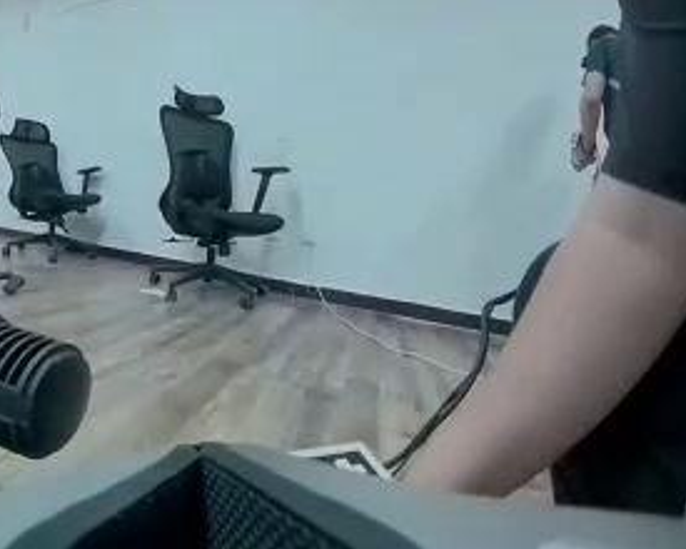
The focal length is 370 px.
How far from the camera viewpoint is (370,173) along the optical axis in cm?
228.4

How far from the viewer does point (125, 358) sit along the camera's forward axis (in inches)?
39.46

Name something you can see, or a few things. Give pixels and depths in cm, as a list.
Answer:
- black ribbed spout (3, 380): 10.2 cm

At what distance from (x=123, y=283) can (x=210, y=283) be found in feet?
1.963

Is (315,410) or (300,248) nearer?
(315,410)

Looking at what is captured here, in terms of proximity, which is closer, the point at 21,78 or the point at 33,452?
the point at 33,452

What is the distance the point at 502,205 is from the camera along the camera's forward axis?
2.223m

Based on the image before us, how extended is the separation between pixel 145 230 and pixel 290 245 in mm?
1091

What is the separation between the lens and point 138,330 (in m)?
1.241

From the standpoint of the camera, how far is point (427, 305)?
7.478ft

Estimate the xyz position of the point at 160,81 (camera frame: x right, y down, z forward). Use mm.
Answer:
(-1241, -1469, 2370)

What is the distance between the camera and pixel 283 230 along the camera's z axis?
7.707 feet

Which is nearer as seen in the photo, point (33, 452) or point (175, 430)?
point (33, 452)

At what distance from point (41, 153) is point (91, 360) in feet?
8.471

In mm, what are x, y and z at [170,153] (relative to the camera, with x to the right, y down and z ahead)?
(-907, -686, 1871)

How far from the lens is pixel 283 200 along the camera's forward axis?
2.342 metres

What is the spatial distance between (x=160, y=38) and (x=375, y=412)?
9.487 ft

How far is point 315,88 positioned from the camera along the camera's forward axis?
7.485 ft
